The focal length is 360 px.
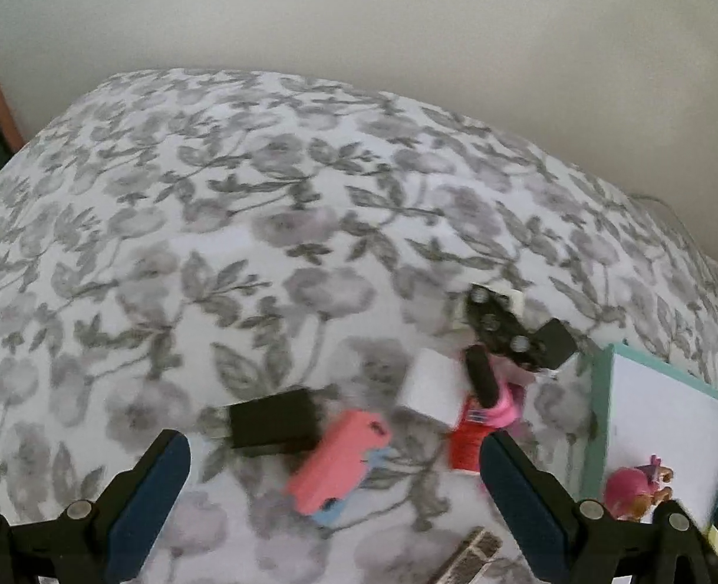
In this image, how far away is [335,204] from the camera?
32.7cm

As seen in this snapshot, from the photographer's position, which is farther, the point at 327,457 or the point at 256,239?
the point at 256,239

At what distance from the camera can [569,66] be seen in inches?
13.71

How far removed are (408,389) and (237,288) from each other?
15.1 centimetres

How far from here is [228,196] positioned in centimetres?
32.7

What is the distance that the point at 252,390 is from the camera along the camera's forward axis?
0.759 feet

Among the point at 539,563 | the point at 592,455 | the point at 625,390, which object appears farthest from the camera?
the point at 625,390

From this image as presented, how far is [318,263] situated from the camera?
29.1 cm

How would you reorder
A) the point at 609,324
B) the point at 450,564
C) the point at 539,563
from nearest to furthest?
1. the point at 539,563
2. the point at 450,564
3. the point at 609,324

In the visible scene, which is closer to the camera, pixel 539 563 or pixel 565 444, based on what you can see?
pixel 539 563

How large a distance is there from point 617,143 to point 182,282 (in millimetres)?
567

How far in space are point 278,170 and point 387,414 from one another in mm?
258

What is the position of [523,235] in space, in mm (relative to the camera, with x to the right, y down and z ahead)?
(162, -58, 330)

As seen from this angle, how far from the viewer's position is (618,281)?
31.7cm

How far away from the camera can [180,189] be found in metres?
0.332

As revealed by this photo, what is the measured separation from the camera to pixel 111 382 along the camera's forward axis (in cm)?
22.0

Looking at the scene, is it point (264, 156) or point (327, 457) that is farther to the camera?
point (264, 156)

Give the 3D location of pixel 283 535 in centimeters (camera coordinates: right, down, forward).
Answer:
(-4.5, 14.8, 18.3)

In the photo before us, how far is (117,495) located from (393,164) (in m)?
0.369

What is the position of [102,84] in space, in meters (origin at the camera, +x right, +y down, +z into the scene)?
(-0.493, -0.438, 0.504)

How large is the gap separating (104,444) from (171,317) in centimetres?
11.2

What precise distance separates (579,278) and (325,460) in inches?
11.39

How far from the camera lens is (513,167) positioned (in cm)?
39.1
